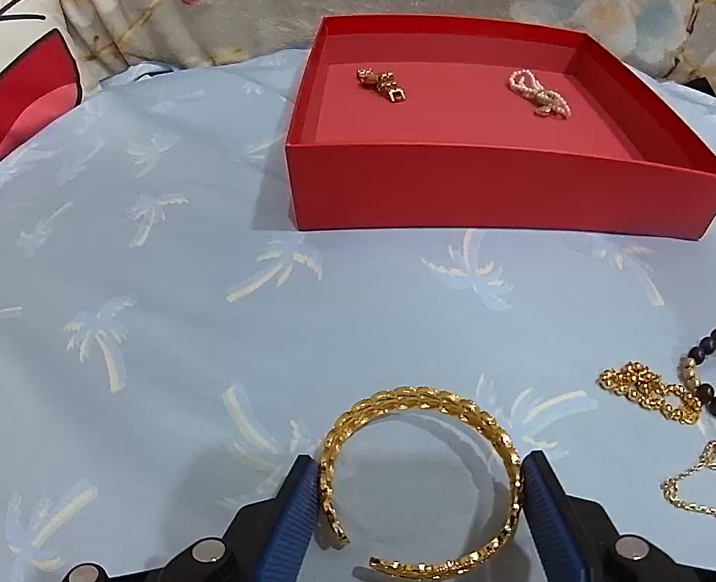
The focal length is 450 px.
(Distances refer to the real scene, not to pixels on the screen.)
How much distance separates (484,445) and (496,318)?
0.059 metres

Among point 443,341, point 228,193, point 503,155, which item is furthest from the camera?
point 228,193

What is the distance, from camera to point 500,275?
0.642 ft

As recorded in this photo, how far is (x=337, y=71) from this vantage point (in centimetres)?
36.4

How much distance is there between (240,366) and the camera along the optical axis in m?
0.161

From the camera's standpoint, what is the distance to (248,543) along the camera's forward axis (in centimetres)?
7.5

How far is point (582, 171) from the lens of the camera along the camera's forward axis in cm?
19.3

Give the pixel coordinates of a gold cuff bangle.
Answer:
[417, 488]

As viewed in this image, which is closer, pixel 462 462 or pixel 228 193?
pixel 462 462

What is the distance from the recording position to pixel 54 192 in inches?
11.00

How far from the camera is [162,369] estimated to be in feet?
0.525

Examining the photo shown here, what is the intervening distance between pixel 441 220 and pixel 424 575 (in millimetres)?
163

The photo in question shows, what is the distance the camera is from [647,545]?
6.0cm

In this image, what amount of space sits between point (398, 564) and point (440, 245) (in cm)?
14.7

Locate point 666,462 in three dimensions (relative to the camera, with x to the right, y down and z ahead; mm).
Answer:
(107, 58, 123)

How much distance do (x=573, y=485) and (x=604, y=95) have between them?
336 mm

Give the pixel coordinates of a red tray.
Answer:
(490, 189)

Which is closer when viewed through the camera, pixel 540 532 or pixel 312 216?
pixel 540 532

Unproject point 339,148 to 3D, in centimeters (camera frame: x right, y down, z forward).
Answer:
(-0.9, -6.1, 18.8)
